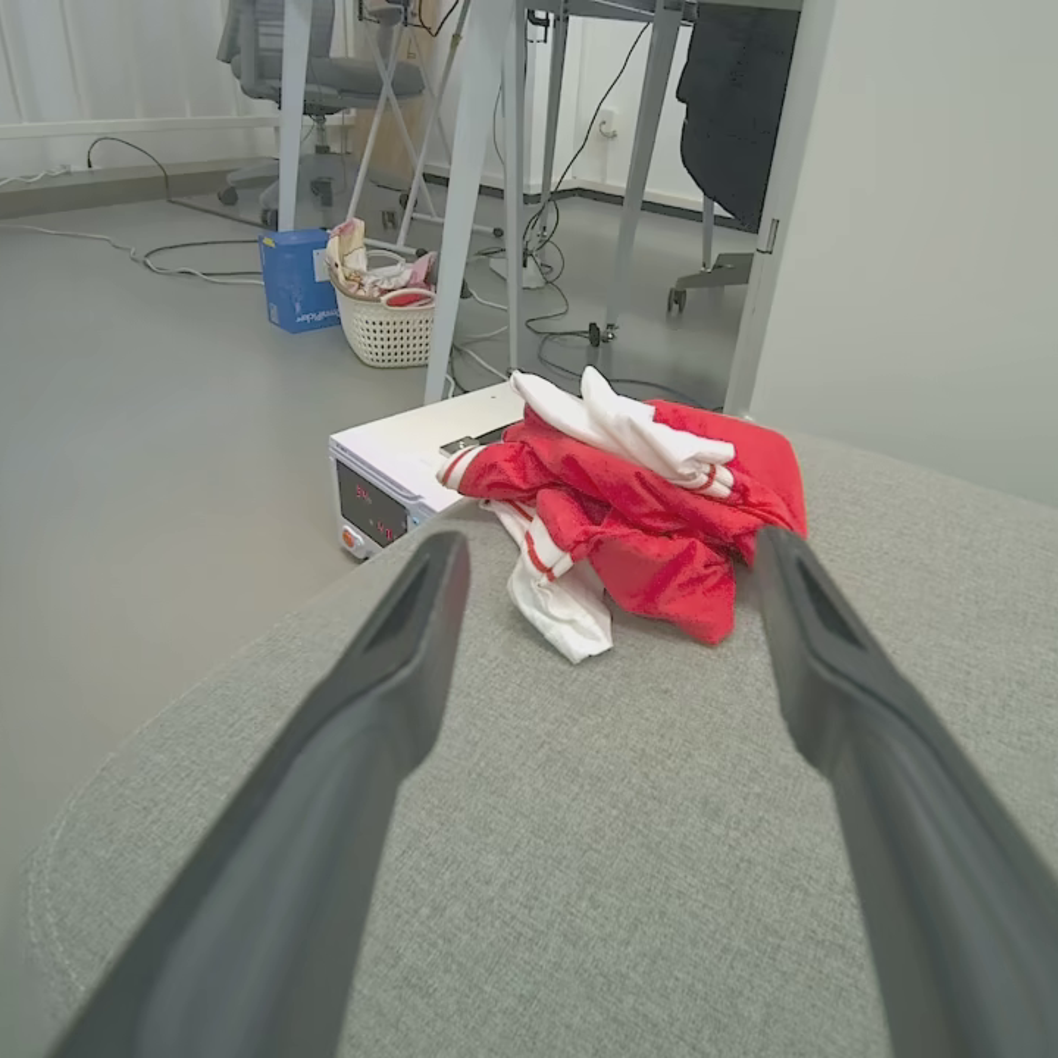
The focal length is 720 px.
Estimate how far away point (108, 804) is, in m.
0.260
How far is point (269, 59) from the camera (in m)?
1.976
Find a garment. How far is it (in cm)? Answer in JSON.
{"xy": [645, 487], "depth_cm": 31.5}
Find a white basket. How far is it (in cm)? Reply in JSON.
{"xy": [390, 328], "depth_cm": 139.0}
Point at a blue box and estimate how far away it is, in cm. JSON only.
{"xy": [299, 291], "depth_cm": 152.1}
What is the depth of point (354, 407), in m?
1.303
